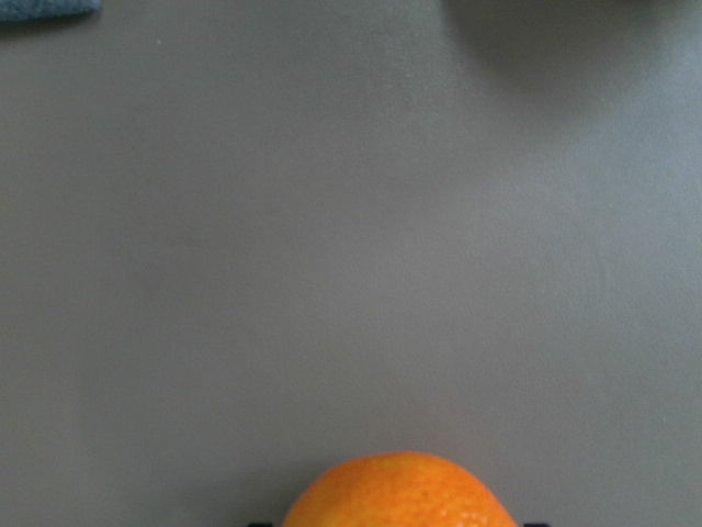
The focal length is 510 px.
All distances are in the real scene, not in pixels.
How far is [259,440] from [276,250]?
0.06 m

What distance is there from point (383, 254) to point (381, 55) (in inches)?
2.69

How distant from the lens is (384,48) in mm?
174

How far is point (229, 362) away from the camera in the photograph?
163 millimetres

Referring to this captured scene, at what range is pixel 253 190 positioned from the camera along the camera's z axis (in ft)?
0.55

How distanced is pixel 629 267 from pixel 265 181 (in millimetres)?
123

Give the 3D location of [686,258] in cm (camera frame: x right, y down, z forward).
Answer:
(11.0, -0.1, 16.6)

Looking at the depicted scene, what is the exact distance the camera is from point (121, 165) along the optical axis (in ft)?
0.56

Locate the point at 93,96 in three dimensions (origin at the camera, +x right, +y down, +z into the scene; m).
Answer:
(-0.088, -0.056, 0.172)

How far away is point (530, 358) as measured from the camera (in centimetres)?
16.3

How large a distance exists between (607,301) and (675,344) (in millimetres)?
26

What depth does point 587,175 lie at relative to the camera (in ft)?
0.56

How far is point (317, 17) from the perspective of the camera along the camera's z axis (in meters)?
0.17

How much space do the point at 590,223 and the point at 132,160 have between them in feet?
0.51

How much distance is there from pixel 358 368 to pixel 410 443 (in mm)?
29

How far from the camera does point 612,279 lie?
0.544ft

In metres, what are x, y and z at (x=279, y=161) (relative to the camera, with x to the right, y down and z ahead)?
(-0.024, -0.033, 0.170)

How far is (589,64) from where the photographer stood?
17.3 cm
